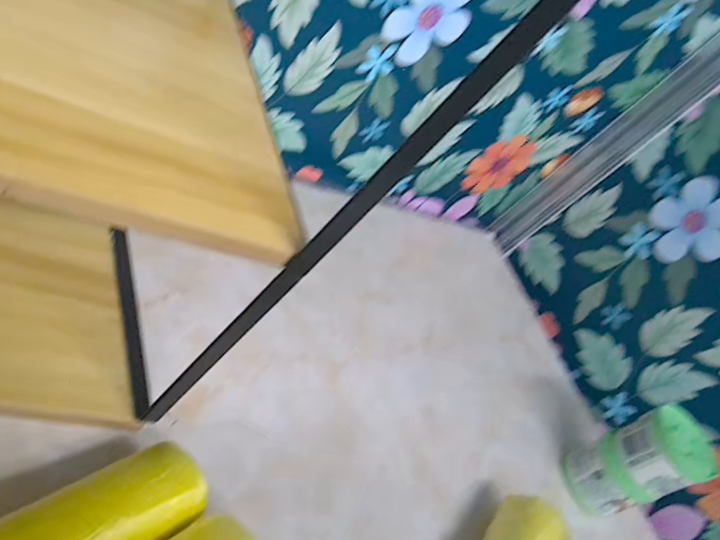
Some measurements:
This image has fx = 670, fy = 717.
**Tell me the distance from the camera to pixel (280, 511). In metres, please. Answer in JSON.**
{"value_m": 0.457}

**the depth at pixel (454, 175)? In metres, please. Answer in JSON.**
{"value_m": 0.895}

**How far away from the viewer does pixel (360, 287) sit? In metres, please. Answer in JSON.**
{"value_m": 0.694}

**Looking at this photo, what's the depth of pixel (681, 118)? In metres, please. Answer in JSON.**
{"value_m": 0.915}

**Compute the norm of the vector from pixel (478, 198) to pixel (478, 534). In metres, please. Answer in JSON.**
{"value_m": 0.471}

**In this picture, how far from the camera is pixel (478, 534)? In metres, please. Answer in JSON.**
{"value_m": 0.591}

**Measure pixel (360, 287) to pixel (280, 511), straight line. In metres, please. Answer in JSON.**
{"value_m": 0.280}

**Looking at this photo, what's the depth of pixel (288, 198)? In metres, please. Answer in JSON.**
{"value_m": 0.344}

